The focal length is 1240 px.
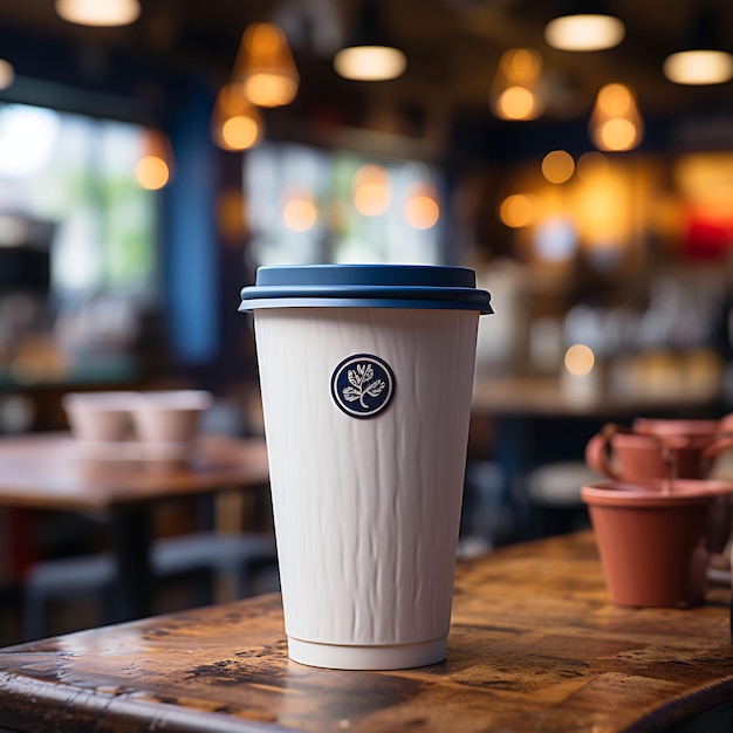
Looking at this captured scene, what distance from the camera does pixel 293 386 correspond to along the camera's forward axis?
0.88 m

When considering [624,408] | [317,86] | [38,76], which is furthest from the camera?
[317,86]

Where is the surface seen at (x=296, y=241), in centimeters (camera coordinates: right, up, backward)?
(-52, 93, -919)

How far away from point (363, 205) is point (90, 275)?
274 centimetres

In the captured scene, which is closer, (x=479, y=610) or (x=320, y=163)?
(x=479, y=610)

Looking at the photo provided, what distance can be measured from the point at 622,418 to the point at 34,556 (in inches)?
113

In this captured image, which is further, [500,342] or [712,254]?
[712,254]

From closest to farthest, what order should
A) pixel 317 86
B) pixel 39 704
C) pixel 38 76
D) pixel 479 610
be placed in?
pixel 39 704, pixel 479 610, pixel 38 76, pixel 317 86

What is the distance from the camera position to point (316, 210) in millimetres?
9422

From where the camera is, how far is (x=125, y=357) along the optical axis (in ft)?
24.6

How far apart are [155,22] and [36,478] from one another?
5.29m

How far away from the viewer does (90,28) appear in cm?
726

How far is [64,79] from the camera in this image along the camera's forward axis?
7281 millimetres

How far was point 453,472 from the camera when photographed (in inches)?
35.4

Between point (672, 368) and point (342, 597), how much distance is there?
533cm

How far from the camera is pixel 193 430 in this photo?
2.85 m

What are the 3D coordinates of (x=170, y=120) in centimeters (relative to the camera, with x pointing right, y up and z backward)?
(-129, 162, -811)

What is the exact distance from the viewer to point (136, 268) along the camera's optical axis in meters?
8.05

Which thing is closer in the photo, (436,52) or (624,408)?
(624,408)

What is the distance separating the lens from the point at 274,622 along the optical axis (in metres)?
1.03

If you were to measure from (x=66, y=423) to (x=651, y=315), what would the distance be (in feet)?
17.1

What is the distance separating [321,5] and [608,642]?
20.9 ft

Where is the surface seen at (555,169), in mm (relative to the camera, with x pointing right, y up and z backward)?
(1800, 1878, -11773)
